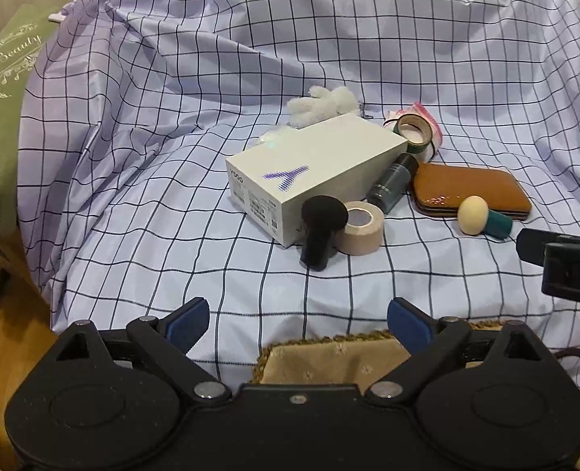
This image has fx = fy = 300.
From the viewpoint of this photo, the green tape roll at (413, 130) is 334 millimetres away.
Measured from the camera, the grey bottle at (393, 182) is 288 millimetres away.
The Euclidean distance from the fluffy white plush at (323, 104) to the checked cloth at (176, 194) measures 247 millimetres.
In this image, the depth of the white box at (317, 174) is roughly 258 millimetres.
Judging by eye, the beige tape roll at (359, 227) is 251 millimetres from the camera.
Looking through the camera, the fluffy white plush at (323, 104) is about 413 millimetres away.
Comparing the point at (182, 194) with the green handle at (499, 224), the nearer to the camera is the green handle at (499, 224).
Depth-wise, of the checked cloth at (176, 194) and the black sponge puff at (321, 227), the nearer is the black sponge puff.
